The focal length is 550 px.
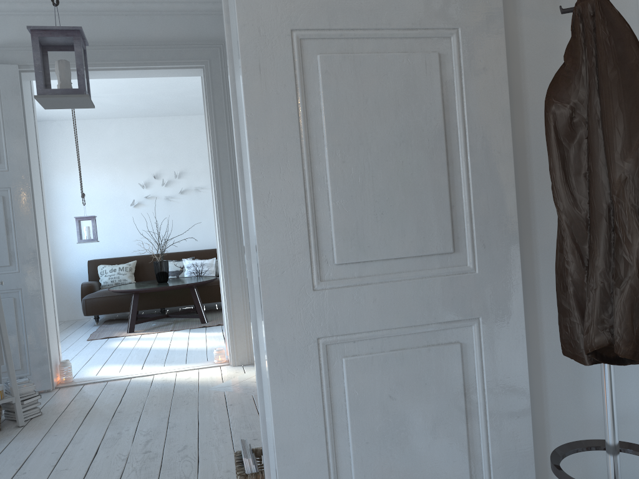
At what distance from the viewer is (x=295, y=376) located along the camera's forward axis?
129 cm

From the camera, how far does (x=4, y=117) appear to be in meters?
3.88

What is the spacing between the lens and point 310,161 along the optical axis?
1.30m

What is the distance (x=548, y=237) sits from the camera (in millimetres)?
1520

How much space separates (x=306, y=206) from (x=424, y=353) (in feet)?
1.53

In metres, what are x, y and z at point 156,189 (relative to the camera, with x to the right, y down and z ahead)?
(-2.36, -0.88, 8.03)

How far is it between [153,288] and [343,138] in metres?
5.29

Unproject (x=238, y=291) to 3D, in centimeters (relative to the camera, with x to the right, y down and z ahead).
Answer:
(-63, 33, 430)

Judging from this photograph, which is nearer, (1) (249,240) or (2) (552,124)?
(2) (552,124)

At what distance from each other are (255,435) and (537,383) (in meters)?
1.69

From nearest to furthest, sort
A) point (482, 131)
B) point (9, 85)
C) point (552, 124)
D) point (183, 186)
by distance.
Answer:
1. point (552, 124)
2. point (482, 131)
3. point (9, 85)
4. point (183, 186)

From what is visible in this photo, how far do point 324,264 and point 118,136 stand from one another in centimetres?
738

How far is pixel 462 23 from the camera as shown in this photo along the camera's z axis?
4.46 feet

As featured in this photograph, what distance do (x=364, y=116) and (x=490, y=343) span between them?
647mm

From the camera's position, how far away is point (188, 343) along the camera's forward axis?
17.8 feet

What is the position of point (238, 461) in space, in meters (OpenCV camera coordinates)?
(-0.28, 0.72, 1.87)

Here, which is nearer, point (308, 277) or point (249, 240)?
point (308, 277)

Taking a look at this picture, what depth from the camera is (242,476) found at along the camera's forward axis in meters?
1.75

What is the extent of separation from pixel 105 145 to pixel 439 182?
24.4ft

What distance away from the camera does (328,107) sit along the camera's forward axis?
1295 millimetres

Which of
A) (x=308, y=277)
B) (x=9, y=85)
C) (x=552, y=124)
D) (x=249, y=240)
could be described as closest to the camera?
(x=552, y=124)

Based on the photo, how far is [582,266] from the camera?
110 centimetres
